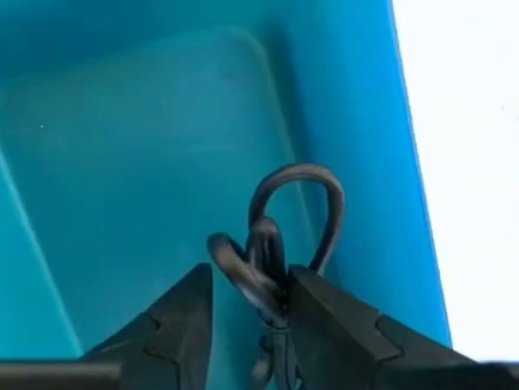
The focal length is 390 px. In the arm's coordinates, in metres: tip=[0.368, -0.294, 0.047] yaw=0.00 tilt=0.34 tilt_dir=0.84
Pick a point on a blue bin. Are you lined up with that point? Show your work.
Blue bin: at (67, 130)
Where the gripper would land: (253, 280)
Gap right in the picture ≈ -0.055 m
Gap up in the picture ≈ 0.046 m
Picture right, in the arm's axes = (cos(yaw), sin(yaw)) = (cos(0.00), sin(0.00)) = (1.000, 0.000)
Picture up, in the arm's axes = (-sin(yaw), cos(yaw)) = (0.000, 1.000)
Move = gap right × picture right + gap up × picture up = -0.055 × (1.000, 0.000) + 0.046 × (0.000, 1.000) = (-0.055, 0.046) m
Target = tip + move = (0.368, -0.294) + (-0.055, 0.046) = (0.313, -0.248) m
Length of the move = √((-0.055)² + 0.046²) = 0.072 m
Lined up (within 0.02 m)? 0.072 ≥ 0.02, so no
